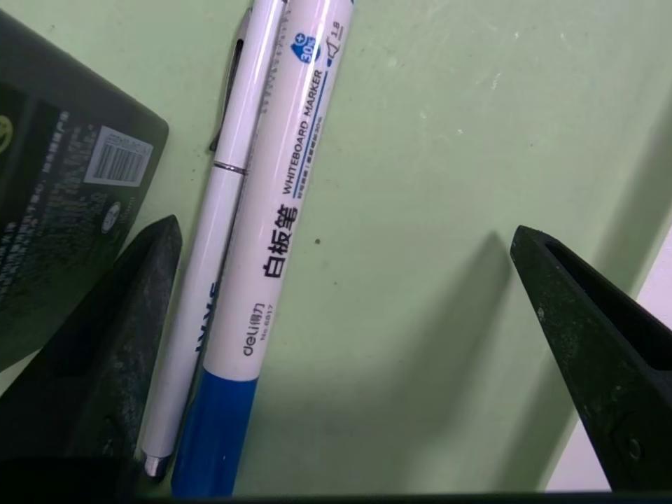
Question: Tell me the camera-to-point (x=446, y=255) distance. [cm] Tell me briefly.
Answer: 13.2 cm, roughly.

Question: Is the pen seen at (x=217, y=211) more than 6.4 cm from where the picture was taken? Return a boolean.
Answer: true

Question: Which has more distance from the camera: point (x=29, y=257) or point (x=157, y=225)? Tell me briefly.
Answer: Farther: point (x=157, y=225)

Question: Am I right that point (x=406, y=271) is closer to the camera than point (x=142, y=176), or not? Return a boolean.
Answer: false

